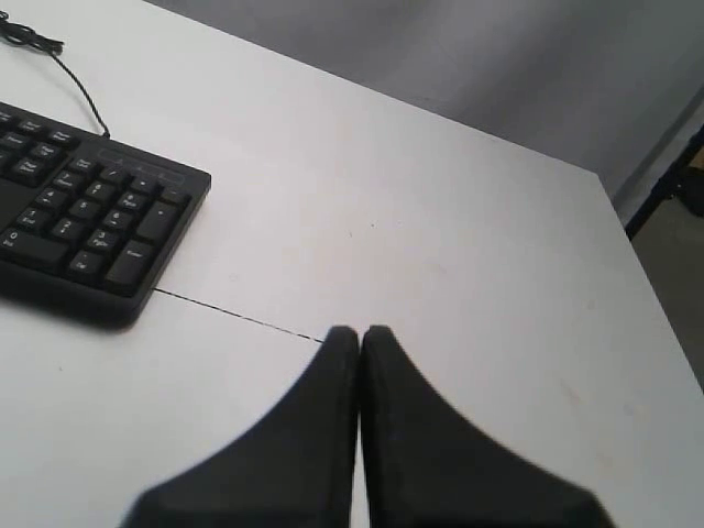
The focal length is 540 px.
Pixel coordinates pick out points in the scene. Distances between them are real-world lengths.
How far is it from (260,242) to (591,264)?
1.074 feet

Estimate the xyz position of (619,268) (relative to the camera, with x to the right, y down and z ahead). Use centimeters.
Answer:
(26.3, 2.7, 53.5)

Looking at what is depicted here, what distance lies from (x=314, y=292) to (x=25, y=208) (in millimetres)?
174

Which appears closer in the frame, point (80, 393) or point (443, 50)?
point (80, 393)

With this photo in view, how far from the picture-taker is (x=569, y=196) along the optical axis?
628 mm

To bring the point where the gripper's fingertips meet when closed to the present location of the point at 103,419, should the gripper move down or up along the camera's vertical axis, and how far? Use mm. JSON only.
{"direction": "down", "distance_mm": 48}

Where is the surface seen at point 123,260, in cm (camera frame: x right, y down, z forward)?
(-12.4, 1.0, 29.7)

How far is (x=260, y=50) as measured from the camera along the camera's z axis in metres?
0.642

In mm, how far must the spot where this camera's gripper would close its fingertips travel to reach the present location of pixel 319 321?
224

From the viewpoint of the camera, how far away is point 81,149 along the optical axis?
358 millimetres

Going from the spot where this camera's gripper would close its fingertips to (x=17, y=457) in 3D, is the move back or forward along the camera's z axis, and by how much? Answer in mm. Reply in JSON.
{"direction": "forward", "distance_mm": 106}

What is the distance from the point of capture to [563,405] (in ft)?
1.186

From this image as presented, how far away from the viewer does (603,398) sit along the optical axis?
38.0 centimetres

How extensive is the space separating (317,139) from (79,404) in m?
0.336

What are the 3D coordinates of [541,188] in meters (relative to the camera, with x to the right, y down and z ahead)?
(0.216, -0.059, 0.617)

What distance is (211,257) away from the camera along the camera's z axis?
35.2cm

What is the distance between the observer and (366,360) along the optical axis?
9.8 cm

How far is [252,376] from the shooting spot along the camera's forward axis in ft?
0.964

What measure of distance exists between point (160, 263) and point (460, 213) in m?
0.293

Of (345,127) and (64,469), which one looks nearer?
(64,469)

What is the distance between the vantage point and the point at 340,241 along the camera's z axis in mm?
413

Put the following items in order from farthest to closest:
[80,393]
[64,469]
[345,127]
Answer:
[345,127]
[80,393]
[64,469]

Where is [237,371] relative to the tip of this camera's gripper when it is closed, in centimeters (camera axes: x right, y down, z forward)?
(-6.3, 3.6, 17.3)

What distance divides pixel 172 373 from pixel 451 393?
6.52 inches

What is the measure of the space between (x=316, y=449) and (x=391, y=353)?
0.035 m

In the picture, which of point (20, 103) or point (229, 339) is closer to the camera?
point (229, 339)

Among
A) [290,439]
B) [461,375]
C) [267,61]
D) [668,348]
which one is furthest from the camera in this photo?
[267,61]
